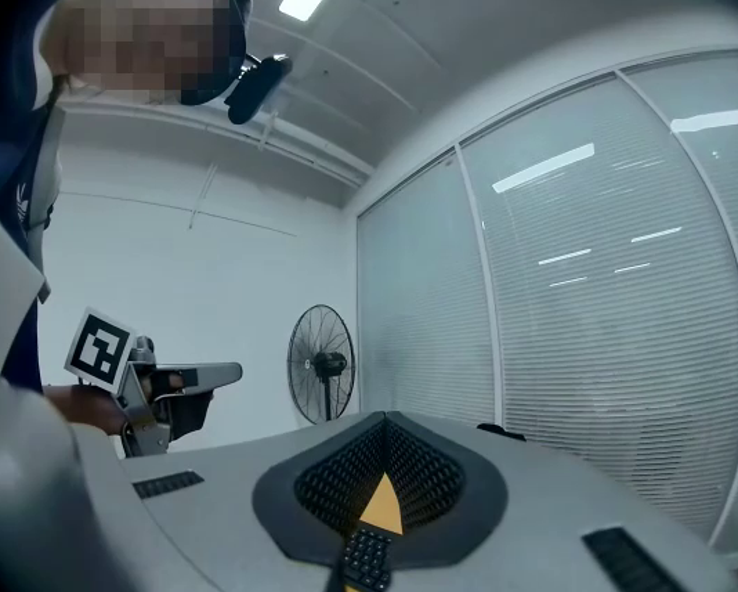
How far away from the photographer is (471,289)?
3.090 feet

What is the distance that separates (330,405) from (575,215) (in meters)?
1.686

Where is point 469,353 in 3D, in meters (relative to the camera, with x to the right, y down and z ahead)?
(0.479, 0.276, 0.909)

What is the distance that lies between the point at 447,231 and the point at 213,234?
153.6 centimetres

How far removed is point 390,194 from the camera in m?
1.541

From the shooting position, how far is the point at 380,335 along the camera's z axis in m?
1.432

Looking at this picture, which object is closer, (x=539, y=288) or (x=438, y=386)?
(x=539, y=288)

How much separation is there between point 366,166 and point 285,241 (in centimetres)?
95.2

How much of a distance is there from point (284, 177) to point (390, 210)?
1.070m

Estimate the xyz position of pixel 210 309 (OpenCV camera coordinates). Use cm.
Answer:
(-99.8, 7.2, 117.3)

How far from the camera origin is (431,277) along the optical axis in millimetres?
1149

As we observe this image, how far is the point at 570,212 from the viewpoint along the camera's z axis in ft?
1.965

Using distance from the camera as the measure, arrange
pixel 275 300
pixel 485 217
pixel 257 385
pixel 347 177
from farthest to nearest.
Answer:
1. pixel 347 177
2. pixel 275 300
3. pixel 257 385
4. pixel 485 217

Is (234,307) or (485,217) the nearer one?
(485,217)

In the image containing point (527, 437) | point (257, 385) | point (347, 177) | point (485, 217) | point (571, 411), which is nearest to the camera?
point (571, 411)

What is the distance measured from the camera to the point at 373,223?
1.669 meters

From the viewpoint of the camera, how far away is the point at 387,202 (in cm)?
156.4

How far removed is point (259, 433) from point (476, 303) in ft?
4.881

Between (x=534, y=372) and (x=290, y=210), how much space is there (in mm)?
1993

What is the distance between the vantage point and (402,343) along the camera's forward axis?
126.0 centimetres

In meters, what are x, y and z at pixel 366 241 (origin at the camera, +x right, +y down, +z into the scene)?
(-0.021, -0.451, 1.705)

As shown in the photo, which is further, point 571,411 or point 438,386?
point 438,386

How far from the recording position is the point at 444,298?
3.489ft
